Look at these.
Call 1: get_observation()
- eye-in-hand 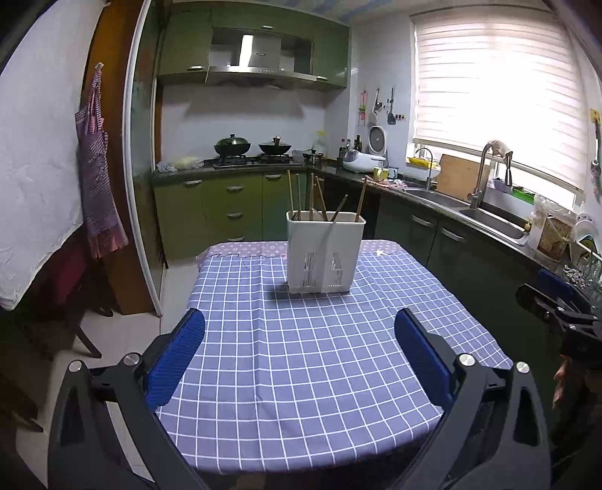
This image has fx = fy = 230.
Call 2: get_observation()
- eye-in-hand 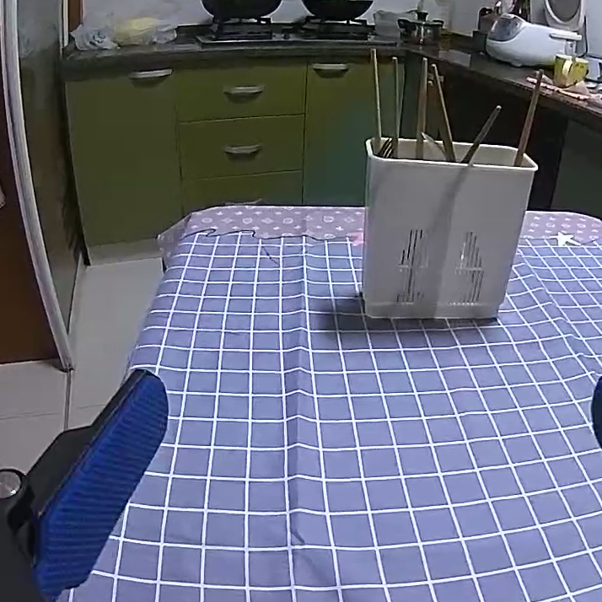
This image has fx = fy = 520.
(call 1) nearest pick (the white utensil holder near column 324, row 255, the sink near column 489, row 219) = the white utensil holder
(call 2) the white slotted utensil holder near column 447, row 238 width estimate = 139 millimeters
